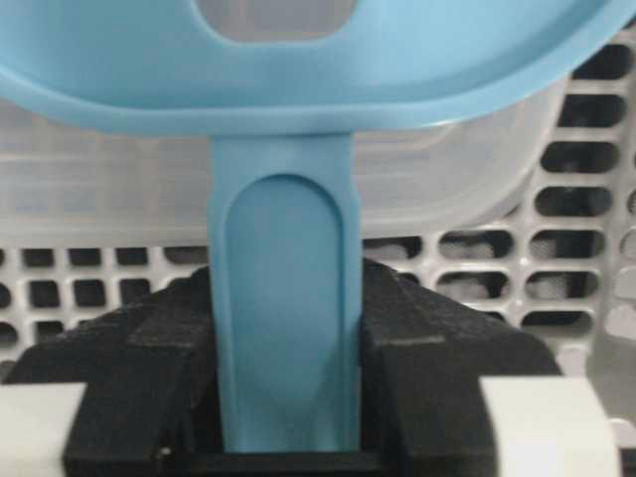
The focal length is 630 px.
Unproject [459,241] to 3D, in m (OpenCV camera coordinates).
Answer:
(0.050, 0.003, 0.208)

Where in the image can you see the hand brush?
[283, 329]

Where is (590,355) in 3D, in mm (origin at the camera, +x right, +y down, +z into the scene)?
(97, 41, 215)

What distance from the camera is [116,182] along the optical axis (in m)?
0.115

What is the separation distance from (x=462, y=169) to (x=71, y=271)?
0.139 metres

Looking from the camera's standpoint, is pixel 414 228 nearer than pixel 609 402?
Yes

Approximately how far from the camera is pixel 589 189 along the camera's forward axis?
0.665ft

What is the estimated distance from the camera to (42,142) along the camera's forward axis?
11.3 centimetres

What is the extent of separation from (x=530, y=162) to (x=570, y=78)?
0.317ft

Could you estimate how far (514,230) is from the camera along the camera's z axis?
20.1cm

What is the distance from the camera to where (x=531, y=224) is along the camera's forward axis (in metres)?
0.200

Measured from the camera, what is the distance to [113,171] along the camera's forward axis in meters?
0.114

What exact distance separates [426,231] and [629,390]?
13.6cm

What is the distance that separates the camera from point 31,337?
20.8cm

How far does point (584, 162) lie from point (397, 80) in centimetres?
11.5

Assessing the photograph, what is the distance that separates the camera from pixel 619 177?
196mm

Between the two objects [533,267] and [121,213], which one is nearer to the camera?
[121,213]
